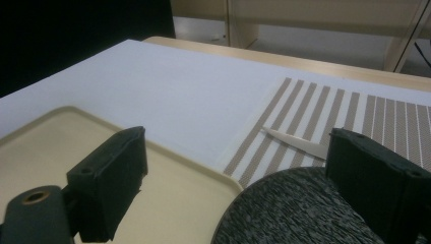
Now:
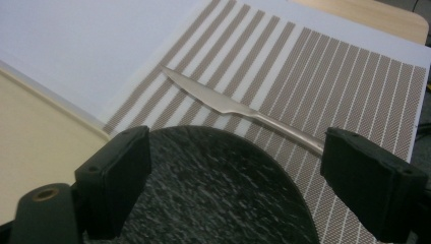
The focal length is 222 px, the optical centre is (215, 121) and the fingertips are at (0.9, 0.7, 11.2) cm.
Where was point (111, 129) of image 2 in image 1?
[229, 174]
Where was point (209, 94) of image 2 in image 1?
[308, 145]
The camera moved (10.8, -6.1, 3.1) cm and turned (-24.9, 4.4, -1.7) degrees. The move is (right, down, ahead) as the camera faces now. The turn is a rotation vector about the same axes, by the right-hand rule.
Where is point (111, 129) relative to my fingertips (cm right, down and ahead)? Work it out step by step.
In image 1: (229, 174)
Lens distortion: small
Without the rotation = (229, 174) rotated by (24.9, -4.4, 1.7) degrees = (212, 76)
Shift in x = 212 - 111 = 101 px
Pixels from centre = 212 - 215 = -3 px
Depth = (focal length * move right - pixels from centre * move ahead) / shift = (222 * 10.8 - (-3) * 3.1) / 101 = (2397.6 - (-9.3)) / 101 = 2406.9 / 101 = 23.8 cm
Right of the camera = (x - centre x) * depth / focal length = (111 - 215) * 23.8 / 222 = -11.1 cm
Down from the camera = (y - centre y) * depth / focal length = (129 - 121) * 23.8 / 222 = 0.9 cm
Offset = (right, down, depth) - fingertips = (-11.1, 0.9, 23.8) - (0.9, 0.7, 11.2) = (-12.0, 0.2, 12.6) cm
Between the fingers? no
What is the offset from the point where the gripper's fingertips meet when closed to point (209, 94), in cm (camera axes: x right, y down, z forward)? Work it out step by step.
In image 1: (308, 145)
Lens distortion: small
Without the rotation = (308, 145) rotated by (24.9, -4.4, 1.7) degrees = (293, 49)
Shift in x = 293 - 209 = 84 px
Pixels from centre = 293 - 215 = 78 px
Depth = (focal length * move right - pixels from centre * move ahead) / shift = (222 * 10.8 - 78 * 3.1) / 84 = (2397.6 - 241.8) / 84 = 2155.8 / 84 = 25.7 cm
Right of the camera = (x - centre x) * depth / focal length = (209 - 215) * 25.7 / 222 = -0.7 cm
Down from the camera = (y - centre y) * depth / focal length = (94 - 121) * 25.7 / 222 = -3.1 cm
Offset = (right, down, depth) - fingertips = (-0.7, -3.1, 25.7) - (0.9, 0.7, 11.2) = (-1.6, -3.8, 14.5) cm
Between the fingers? no
